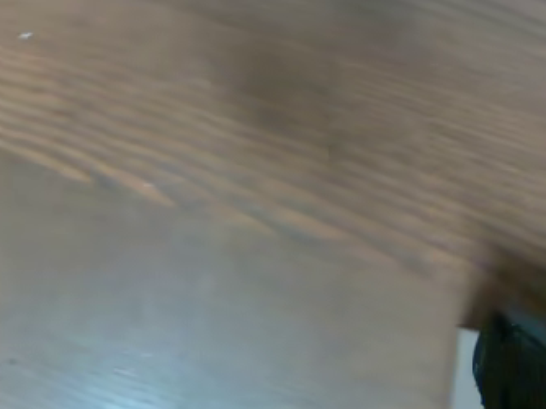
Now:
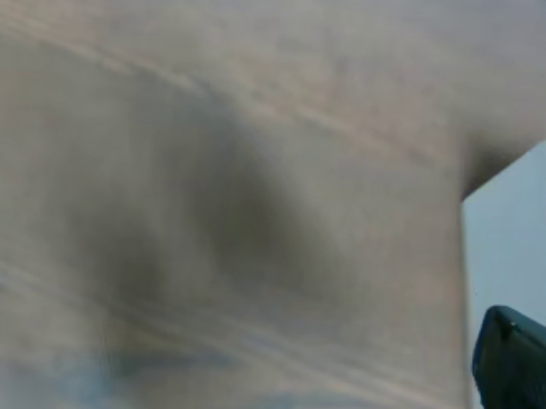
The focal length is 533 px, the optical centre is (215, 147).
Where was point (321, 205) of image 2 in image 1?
[292, 337]
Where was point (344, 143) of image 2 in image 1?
[326, 255]
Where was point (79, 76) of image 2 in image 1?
[35, 192]
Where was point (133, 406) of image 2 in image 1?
out of view
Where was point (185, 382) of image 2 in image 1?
out of view
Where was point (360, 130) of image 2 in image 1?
[348, 236]
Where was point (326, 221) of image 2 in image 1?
[296, 357]
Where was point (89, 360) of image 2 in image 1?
out of view
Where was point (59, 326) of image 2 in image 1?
out of view
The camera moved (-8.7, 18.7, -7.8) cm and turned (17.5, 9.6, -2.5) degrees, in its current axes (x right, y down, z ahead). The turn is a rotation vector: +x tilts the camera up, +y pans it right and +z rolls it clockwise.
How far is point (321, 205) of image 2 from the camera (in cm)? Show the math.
Match in image 1: (292, 337)
Lens distortion: small
Corrected for the turn = (292, 337) rotated by (-17.5, -9.6, 2.5) degrees = (193, 549)
Parallax in y = 549 - 205 = 344 px
Pixels from centre = 549 - 147 = 402 px
Depth = (focal length * move down - pixels from centre * move ahead) / parallax = (533 * 18.7 - 402 * (-7.8)) / 344 = (9967.1 - (-3135.6)) / 344 = 13102.7 / 344 = 38.1 cm
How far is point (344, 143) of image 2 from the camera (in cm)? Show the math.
Match in image 1: (326, 255)
Lens distortion: small
Corrected for the turn = (326, 255) rotated by (-17.5, -9.6, 2.5) degrees = (233, 441)
Parallax in y = 441 - 143 = 298 px
Pixels from centre = 441 - 147 = 294 px
Depth = (focal length * move down - pixels from centre * move ahead) / parallax = (533 * 18.7 - 294 * (-7.8)) / 298 = (9967.1 - (-2293.2)) / 298 = 12260.3 / 298 = 41.1 cm
